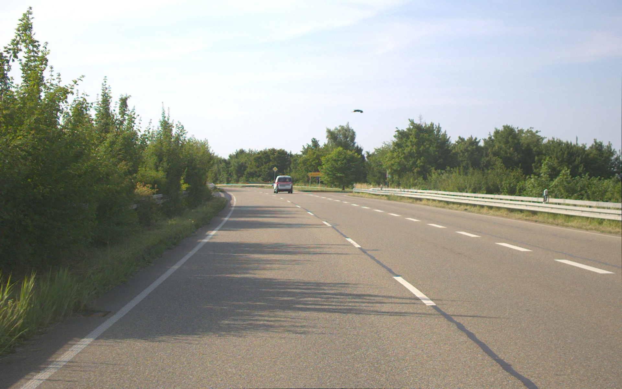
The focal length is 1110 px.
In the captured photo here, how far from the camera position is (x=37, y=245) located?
45.8 feet

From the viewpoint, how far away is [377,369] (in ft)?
30.3

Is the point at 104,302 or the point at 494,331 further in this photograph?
the point at 104,302

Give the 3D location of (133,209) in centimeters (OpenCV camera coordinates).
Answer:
(-357, 39, 2267)

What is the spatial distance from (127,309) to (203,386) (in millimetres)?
5017

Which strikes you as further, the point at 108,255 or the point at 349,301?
the point at 108,255

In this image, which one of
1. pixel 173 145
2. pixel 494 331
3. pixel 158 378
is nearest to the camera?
pixel 158 378

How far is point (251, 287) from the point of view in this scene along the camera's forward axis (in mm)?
16012

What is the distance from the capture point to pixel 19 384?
8.42m

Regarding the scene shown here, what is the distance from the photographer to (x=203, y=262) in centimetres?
2048

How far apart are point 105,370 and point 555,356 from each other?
158 inches

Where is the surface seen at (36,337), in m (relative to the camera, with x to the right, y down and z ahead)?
(-2.57, 1.38, 10.49)

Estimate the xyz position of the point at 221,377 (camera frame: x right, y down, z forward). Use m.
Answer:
(-0.69, 1.47, 8.80)

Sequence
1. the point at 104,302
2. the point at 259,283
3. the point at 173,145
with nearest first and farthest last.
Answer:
the point at 104,302 < the point at 259,283 < the point at 173,145

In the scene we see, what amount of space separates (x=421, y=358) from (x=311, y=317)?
9.80ft

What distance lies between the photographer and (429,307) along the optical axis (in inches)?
537

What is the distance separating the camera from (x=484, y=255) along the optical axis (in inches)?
935

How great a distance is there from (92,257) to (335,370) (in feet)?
33.8

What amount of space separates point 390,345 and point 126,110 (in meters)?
14.7

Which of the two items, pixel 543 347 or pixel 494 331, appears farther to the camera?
pixel 494 331

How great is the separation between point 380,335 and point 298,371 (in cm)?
226

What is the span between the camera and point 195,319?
12.4 m

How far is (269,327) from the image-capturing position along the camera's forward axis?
11.6 metres
